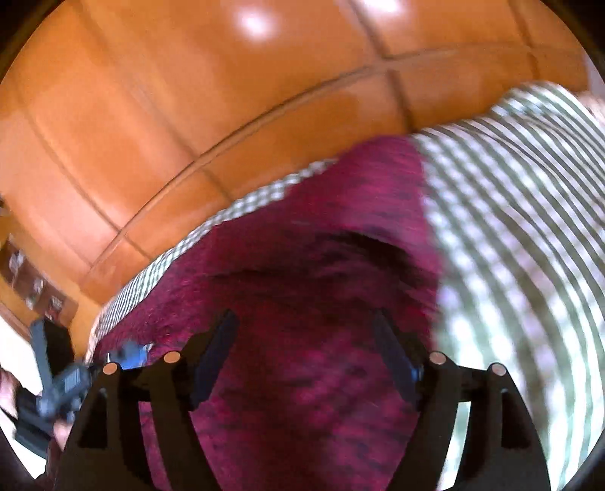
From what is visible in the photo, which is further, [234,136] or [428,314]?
[234,136]

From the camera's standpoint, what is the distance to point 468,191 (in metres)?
0.207

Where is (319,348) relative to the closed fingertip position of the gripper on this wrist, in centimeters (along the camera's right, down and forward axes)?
(1.3, 4.1, 4.7)

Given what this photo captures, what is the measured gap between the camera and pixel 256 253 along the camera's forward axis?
0.254 m

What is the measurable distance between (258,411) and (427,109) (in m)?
0.504

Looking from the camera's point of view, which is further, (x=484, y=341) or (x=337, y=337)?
(x=337, y=337)

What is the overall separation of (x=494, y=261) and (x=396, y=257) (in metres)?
0.093

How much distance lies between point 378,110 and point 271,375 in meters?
0.421

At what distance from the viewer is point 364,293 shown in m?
0.187

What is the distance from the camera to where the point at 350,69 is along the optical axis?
0.940 ft

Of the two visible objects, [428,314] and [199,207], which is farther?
[199,207]

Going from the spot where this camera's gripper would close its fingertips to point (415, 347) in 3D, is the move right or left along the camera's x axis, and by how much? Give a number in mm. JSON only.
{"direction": "right", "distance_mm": 43}

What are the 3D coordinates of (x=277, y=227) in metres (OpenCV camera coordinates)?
(-0.027, -0.028, 0.253)

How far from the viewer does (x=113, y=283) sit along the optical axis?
761mm

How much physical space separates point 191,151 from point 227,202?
141mm

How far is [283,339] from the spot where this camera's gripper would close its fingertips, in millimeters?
77

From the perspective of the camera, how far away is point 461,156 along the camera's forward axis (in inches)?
9.16

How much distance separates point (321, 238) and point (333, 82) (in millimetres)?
279

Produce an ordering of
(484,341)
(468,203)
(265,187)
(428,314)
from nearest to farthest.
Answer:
(484,341), (428,314), (468,203), (265,187)

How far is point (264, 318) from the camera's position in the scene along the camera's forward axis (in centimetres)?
21.5

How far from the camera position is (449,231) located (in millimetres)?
192

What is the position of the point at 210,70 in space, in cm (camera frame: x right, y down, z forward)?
(-15.5, -31.1, 28.1)

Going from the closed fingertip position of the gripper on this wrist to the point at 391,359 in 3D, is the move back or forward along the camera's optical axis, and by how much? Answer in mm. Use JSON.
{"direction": "back", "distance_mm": 45}

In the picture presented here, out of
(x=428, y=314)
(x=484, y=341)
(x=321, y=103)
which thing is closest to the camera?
(x=484, y=341)

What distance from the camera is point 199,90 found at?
12.13 inches

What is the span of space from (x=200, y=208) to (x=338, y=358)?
18.22 inches

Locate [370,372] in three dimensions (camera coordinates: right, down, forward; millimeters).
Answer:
(50, 88, 148)
